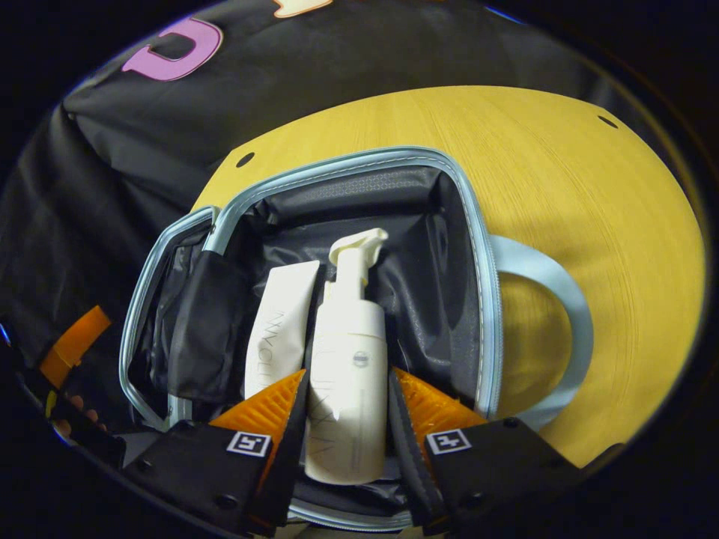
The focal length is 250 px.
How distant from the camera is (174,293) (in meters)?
0.29

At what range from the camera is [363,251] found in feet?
0.58

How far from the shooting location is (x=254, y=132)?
0.49 metres

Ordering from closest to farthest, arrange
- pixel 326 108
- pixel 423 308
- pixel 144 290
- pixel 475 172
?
pixel 423 308 < pixel 475 172 < pixel 144 290 < pixel 326 108

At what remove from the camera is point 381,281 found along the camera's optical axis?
0.19 meters

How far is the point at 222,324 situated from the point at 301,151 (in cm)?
33.5

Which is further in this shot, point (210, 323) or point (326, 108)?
point (326, 108)

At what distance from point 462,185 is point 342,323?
0.12 m

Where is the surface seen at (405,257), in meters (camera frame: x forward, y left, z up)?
(0.192, -0.038, 0.011)

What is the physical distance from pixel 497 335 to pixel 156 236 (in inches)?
38.55

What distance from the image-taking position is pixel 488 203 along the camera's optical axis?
7.62 inches

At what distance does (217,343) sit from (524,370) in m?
0.26

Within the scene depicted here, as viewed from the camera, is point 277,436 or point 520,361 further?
point 520,361

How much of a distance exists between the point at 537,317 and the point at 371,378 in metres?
0.13

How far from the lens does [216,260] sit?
0.20 metres

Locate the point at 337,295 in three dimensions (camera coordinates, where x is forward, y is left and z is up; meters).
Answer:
(0.153, 0.014, -0.019)

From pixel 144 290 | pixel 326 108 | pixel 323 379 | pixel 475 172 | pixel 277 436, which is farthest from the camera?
pixel 326 108

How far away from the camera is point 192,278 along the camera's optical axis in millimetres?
187

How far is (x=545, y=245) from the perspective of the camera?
0.16 m

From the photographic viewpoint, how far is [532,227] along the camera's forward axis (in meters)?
0.17

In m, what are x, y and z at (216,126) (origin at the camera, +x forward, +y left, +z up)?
(0.438, 0.373, 0.441)

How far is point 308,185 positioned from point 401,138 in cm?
16.7

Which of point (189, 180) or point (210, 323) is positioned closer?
point (210, 323)
